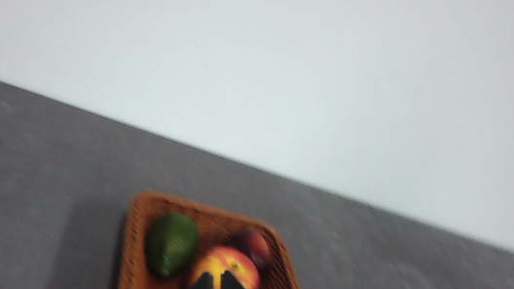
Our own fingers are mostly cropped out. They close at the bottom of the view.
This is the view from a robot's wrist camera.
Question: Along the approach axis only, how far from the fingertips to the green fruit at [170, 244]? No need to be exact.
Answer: 301 mm

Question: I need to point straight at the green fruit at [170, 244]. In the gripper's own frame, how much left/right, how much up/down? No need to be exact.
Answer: left by 50 mm, then down by 154 mm

